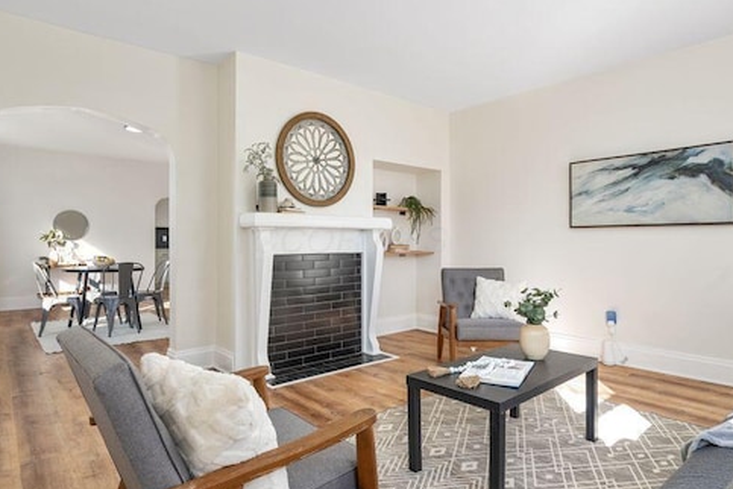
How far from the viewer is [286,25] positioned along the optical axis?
10.6 feet

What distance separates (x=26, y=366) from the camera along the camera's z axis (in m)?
3.82

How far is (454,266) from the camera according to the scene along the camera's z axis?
17.9ft

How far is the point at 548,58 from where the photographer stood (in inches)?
152

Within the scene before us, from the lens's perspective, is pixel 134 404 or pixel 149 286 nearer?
pixel 134 404

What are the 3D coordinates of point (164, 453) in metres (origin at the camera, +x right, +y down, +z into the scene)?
(-0.47, 0.49, 1.06)

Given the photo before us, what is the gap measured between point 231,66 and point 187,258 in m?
1.65

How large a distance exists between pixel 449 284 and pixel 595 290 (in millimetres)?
1297

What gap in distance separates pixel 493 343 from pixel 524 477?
66.4 inches

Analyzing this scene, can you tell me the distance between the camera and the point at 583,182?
14.1 ft

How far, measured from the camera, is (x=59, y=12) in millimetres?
2985

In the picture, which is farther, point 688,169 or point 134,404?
point 688,169

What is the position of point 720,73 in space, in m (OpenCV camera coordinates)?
(2.67, -1.30, 3.58)

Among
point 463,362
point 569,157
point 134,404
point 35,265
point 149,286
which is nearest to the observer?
point 134,404

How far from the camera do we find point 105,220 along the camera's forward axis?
7981 millimetres

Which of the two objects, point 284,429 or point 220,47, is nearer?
point 284,429

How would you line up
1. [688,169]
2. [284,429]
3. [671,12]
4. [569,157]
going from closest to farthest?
[284,429] < [671,12] < [688,169] < [569,157]

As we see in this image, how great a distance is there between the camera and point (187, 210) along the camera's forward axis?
3824 mm

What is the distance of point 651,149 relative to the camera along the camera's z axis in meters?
3.91

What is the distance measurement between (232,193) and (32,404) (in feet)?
6.54

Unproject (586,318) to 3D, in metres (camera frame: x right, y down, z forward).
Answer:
(2.01, 0.67, 4.31)

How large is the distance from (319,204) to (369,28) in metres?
1.57

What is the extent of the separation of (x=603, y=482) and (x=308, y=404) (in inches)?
69.0
